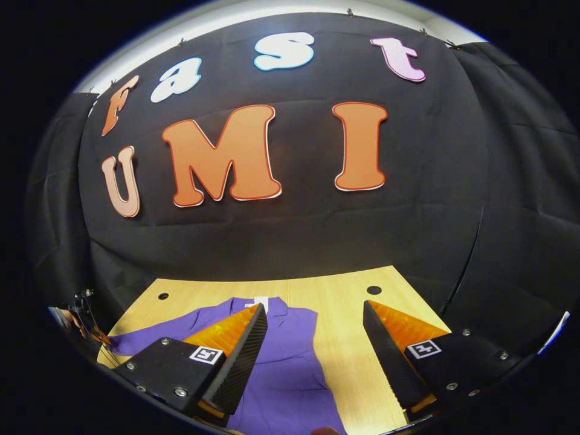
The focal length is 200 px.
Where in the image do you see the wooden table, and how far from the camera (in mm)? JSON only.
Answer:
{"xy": [342, 296], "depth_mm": 588}

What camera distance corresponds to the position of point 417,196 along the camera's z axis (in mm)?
565

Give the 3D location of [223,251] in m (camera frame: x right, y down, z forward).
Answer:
(-0.239, 0.134, 0.659)

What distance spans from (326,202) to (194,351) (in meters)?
0.55

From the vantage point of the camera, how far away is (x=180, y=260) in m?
0.68

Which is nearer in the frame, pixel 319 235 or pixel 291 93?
pixel 291 93

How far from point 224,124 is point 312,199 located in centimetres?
36.6

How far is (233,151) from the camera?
0.51 meters

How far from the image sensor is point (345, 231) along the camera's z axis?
62.8 centimetres

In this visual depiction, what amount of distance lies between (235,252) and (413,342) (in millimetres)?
655

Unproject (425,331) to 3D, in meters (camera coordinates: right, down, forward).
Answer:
(0.077, 0.076, 0.073)

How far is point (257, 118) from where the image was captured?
0.47 m

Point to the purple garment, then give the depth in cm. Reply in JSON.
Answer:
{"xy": [282, 368], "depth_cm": 30.4}

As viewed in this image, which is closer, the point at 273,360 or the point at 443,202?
the point at 273,360

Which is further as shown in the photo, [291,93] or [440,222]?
[440,222]

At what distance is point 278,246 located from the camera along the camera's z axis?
65.2cm

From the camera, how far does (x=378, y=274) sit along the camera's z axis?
2.232 ft

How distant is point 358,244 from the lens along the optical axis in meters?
0.66

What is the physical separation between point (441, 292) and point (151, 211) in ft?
4.40
